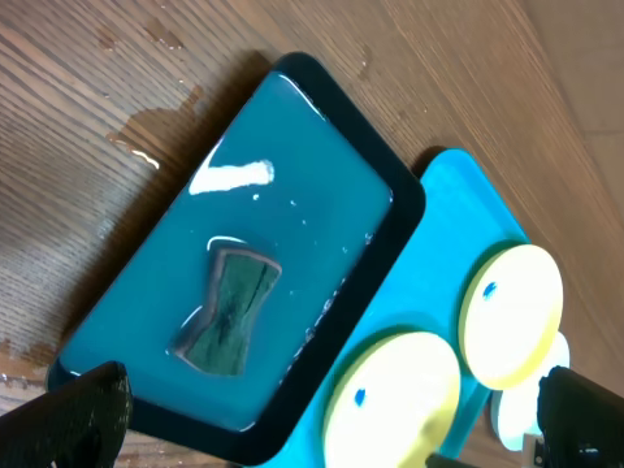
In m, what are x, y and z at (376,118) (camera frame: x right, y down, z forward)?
(0.059, -0.104, 0.381)

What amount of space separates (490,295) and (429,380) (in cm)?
12.9

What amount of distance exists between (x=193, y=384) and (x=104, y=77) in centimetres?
22.3

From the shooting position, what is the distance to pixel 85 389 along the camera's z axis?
0.267ft

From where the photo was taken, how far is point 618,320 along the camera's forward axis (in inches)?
30.12

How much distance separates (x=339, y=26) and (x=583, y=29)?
307mm

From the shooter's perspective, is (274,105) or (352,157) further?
(352,157)

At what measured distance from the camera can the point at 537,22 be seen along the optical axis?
0.479 metres

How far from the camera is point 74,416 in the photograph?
0.254ft

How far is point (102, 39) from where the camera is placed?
0.856ft

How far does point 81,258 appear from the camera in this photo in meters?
0.276

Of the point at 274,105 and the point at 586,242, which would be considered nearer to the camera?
the point at 274,105

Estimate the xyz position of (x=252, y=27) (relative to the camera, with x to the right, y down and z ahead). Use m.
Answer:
(-0.042, -0.149, 0.307)

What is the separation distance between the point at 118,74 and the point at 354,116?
165 mm

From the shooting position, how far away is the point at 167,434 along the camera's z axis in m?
0.300

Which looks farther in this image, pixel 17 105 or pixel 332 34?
pixel 332 34

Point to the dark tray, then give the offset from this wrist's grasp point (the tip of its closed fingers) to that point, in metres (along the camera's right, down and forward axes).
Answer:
[307,169], offset (-0.008, -0.087, 0.253)

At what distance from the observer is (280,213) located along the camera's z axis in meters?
0.342
